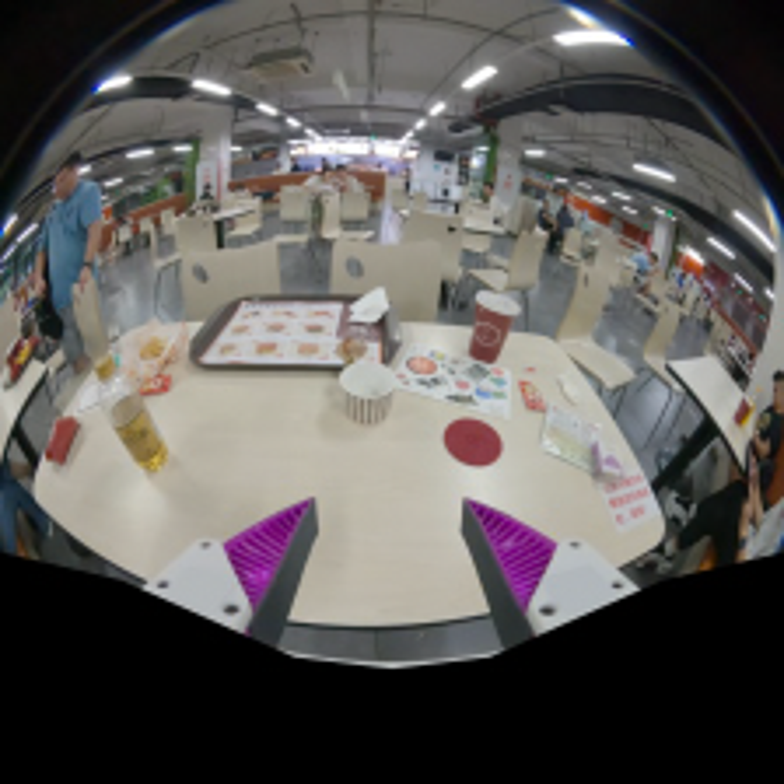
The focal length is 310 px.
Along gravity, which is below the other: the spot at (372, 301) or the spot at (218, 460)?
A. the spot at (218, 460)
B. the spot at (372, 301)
A
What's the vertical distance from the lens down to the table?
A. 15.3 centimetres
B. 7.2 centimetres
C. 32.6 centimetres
C
